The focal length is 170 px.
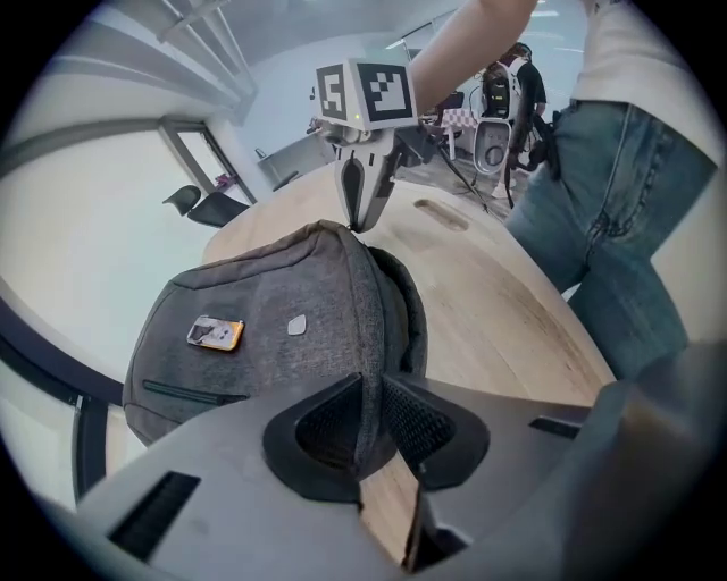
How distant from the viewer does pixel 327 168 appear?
61.3 centimetres

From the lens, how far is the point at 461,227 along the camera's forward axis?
8.71 inches

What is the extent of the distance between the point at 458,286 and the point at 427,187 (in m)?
0.244

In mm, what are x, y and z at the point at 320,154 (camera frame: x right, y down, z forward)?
(-746, -2243, 2382)

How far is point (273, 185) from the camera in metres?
2.191

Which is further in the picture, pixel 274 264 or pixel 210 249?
pixel 210 249

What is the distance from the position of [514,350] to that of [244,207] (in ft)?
4.915

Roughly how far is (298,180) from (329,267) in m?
0.688

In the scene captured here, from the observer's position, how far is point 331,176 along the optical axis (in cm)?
52.4

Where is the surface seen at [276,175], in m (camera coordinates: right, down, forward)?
(-1.416, -1.816, 2.255)

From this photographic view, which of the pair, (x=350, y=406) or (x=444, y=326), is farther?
(x=444, y=326)

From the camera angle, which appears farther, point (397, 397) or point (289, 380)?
point (289, 380)

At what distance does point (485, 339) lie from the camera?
0.440 feet

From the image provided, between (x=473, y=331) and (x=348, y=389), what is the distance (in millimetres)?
124

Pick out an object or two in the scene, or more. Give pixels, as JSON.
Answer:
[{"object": "backpack fabric", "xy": [366, 376]}]

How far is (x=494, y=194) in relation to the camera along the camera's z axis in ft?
4.532

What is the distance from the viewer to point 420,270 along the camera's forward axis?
19.9 centimetres

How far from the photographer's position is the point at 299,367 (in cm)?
13.7
